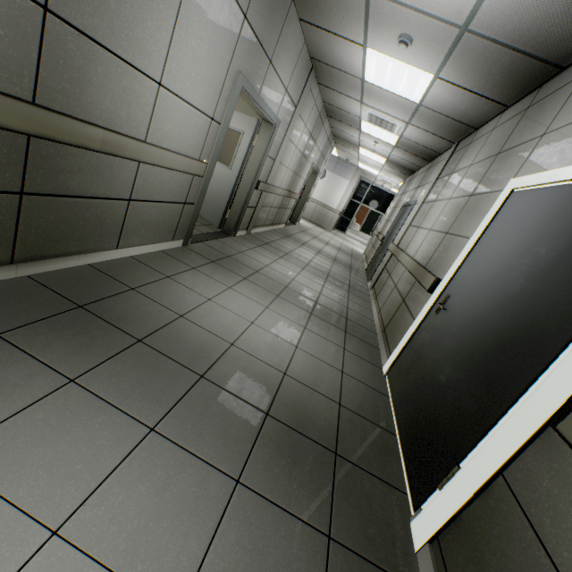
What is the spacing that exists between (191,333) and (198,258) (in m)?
1.71

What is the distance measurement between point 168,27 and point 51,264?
2016 millimetres

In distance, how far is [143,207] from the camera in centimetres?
288

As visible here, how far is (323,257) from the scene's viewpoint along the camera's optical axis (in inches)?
301

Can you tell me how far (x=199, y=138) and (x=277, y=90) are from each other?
1.96 m

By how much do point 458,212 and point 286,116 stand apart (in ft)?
11.3

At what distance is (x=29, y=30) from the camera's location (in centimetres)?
146

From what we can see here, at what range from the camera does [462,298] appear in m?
2.32

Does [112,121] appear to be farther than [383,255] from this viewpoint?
No

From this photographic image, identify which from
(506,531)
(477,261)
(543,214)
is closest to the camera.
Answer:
(506,531)

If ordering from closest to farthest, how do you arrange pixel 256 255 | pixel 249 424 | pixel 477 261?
1. pixel 249 424
2. pixel 477 261
3. pixel 256 255

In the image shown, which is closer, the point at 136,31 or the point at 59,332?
the point at 59,332

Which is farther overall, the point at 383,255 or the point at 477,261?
the point at 383,255

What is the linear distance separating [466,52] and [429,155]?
418 cm

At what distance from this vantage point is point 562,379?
1.19 metres

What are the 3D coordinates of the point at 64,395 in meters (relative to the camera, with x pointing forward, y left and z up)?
(1.41, 1.09, -0.54)

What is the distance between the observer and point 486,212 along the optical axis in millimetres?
2736

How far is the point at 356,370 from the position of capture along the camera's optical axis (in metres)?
2.91

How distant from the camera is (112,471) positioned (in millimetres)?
1213

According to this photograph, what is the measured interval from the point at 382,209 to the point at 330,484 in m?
17.3

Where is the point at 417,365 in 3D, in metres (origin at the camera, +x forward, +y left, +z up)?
(2.48, -1.15, -0.69)

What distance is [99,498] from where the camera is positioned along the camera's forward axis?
3.66 feet

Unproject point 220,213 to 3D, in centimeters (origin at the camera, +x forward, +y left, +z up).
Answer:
(544, 125, 138)
